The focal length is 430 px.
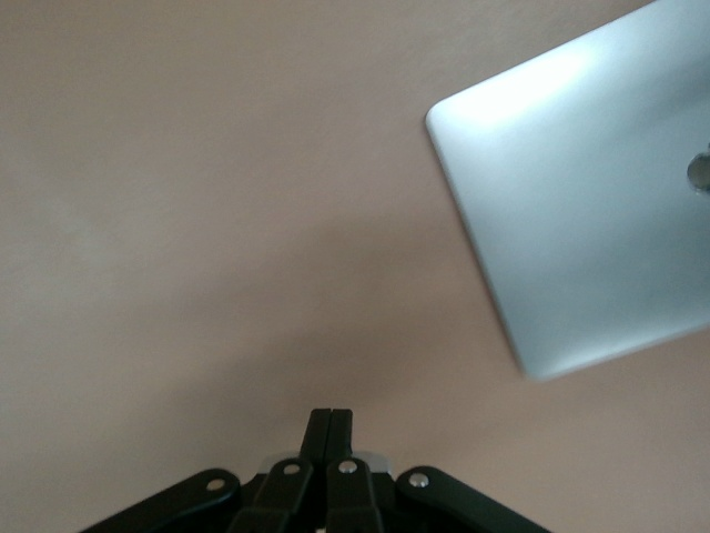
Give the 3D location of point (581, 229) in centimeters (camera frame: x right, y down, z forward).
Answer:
(14.9, -2.8, 28.4)

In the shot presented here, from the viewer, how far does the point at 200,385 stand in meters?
0.351

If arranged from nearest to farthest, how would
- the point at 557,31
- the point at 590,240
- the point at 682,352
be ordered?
the point at 557,31, the point at 590,240, the point at 682,352

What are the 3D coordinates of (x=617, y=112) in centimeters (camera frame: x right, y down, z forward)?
(16.0, -9.8, 26.4)

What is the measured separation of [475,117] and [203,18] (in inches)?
7.38

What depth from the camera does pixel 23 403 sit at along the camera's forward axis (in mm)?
372

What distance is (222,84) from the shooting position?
0.287 m

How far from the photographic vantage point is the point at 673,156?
0.877 feet

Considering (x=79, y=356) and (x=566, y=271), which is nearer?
(x=566, y=271)

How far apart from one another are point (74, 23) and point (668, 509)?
1.856ft

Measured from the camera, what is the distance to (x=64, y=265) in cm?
33.3

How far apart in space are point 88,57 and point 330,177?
0.183 meters

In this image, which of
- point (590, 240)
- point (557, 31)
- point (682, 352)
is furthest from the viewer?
point (682, 352)

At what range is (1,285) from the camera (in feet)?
1.126

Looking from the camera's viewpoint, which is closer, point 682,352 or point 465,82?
point 465,82

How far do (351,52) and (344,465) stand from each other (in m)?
0.249

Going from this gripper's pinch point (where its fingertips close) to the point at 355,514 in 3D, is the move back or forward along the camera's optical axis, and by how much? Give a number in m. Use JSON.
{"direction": "back", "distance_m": 0.074}

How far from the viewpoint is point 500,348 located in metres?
0.318

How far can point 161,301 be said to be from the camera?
334mm

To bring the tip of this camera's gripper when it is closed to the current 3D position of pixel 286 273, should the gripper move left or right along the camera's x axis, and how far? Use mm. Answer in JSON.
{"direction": "left", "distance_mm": 43}

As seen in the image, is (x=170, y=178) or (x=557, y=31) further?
(x=170, y=178)

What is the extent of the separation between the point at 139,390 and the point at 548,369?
32.7 centimetres

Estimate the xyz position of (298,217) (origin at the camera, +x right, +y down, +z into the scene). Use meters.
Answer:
(-0.042, -0.039, 0.306)

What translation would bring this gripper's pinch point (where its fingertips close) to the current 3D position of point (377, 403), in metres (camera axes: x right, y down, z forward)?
(0.026, 0.042, 0.175)

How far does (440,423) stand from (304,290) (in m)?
0.151

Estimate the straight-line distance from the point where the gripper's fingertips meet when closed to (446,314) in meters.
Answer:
0.171

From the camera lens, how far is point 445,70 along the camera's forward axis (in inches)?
10.71
